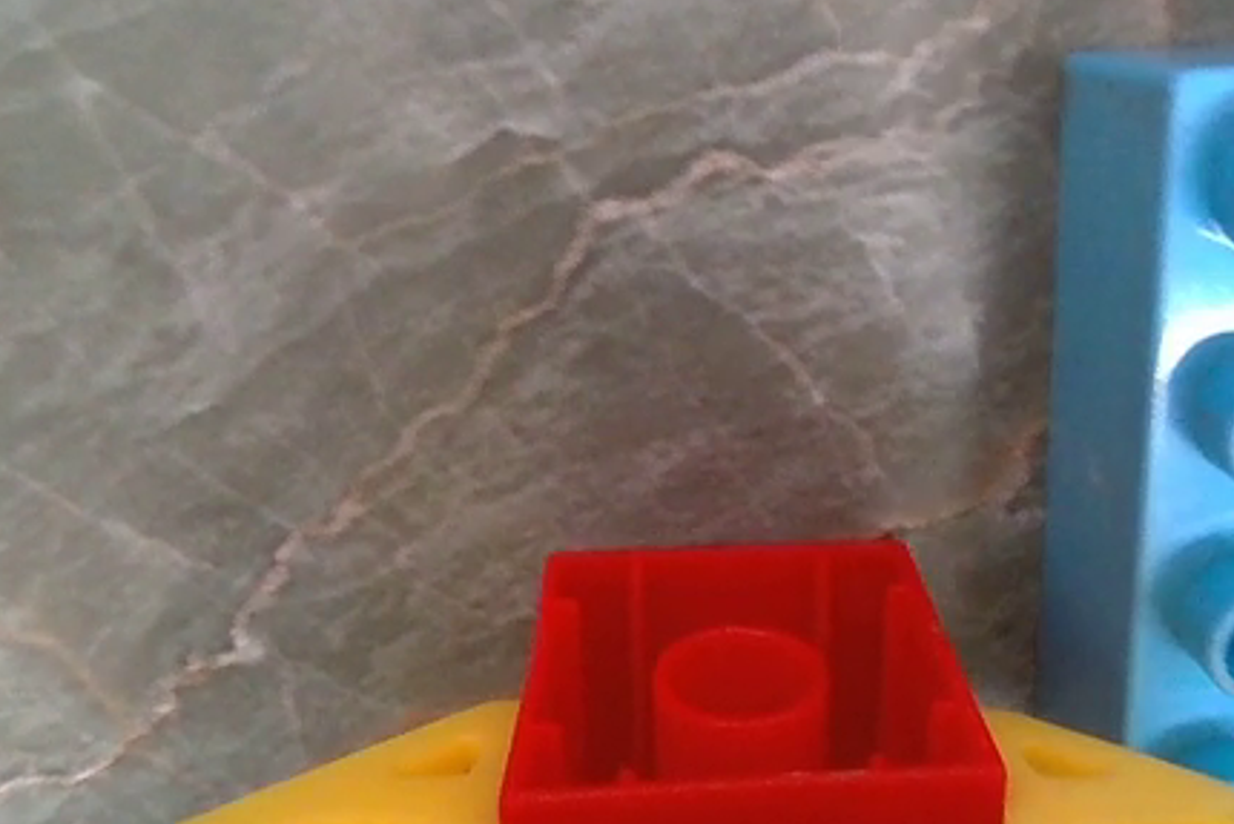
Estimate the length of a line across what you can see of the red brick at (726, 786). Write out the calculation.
Physical span ≈ 3.0 cm
Opposite edges: (503, 786), (1005, 786)
Span in pixels = 1005 − 503 = 502 px
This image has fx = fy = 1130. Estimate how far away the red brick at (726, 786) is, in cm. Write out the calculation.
Distance from the camera = focal length × physical span ÷ span in pixels = 1130 × 3.0 ÷ 502 = 6.8 cm
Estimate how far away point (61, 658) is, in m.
0.095
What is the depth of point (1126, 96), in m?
0.078
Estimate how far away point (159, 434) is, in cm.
9.1
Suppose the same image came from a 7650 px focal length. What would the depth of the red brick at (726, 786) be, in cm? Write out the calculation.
Distance from the camera = focal length × physical span ÷ span in pixels = 7650 × 3.0 ÷ 502 = 45.7 cm
